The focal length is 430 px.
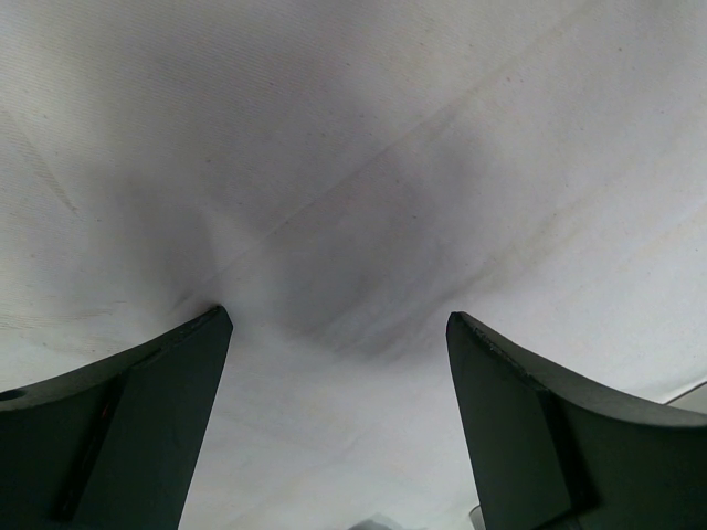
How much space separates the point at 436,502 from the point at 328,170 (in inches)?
9.45

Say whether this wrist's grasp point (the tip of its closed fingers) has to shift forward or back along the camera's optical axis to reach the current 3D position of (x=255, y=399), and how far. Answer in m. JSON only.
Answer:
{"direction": "forward", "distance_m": 0.033}

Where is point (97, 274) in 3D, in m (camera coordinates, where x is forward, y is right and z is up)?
(0.134, -0.079, -0.002)

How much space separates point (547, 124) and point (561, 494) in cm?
10.7

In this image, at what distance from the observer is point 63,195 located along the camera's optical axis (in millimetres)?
118

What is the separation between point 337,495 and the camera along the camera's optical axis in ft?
0.803

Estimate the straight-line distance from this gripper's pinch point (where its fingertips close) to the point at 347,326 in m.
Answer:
0.020

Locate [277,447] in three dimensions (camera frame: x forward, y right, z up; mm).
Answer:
(206, -35, -86)

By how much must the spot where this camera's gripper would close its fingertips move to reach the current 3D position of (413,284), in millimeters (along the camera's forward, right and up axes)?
(12, 29, 12)

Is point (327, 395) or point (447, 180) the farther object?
point (327, 395)

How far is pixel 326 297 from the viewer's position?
15.7cm

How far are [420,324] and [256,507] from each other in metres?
0.148

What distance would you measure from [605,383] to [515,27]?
19.5 cm

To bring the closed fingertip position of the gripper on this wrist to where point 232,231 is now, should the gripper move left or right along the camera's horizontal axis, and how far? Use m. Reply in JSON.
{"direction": "left", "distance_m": 0.031}

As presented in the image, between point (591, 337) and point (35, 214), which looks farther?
point (591, 337)

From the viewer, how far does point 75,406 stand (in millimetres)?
70

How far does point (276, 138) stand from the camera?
12.0cm

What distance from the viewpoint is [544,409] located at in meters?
0.075

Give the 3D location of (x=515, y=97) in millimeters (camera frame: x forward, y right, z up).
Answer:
(126, 48, 50)

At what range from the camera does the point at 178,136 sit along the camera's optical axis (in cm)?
11.4

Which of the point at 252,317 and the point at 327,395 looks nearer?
the point at 252,317

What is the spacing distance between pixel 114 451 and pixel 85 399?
0.015 m

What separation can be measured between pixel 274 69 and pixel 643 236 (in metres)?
0.153

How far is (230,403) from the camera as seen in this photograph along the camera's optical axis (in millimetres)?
181

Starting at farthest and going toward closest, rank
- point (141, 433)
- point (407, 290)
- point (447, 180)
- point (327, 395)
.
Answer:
point (327, 395) → point (407, 290) → point (447, 180) → point (141, 433)

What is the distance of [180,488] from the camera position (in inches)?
4.48

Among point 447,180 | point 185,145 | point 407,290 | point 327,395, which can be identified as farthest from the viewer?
point 327,395
